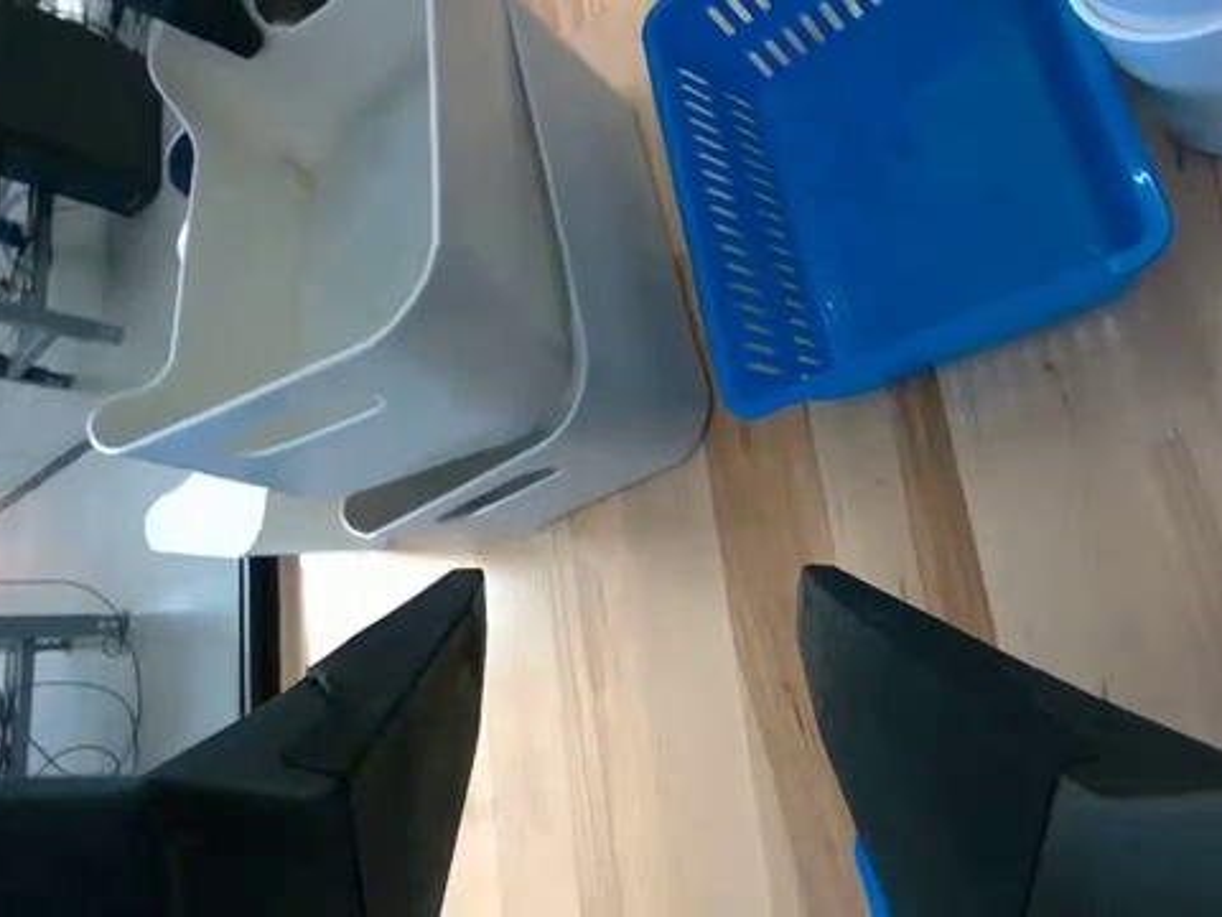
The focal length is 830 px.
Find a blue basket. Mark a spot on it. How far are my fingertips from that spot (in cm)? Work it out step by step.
Where the fingertips would meet: pixel (653, 610), depth: about 11.0 cm
Blue basket: pixel (922, 207), depth: about 26.4 cm
Ahead = object depth - fingertip depth = 26.4 - 11.0 = 15.4 cm
Right of the fingertips: about 10.1 cm
Down from the fingertips: about -10.2 cm
Straight-line distance = sqrt(ahead^2 + right^2 + down^2) = sqrt(15.4^2 + 10.1^2 + (-10.2)^2) = 21.1 cm
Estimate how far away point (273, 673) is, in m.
0.49
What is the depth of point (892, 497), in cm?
26.2
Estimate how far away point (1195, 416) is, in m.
0.21
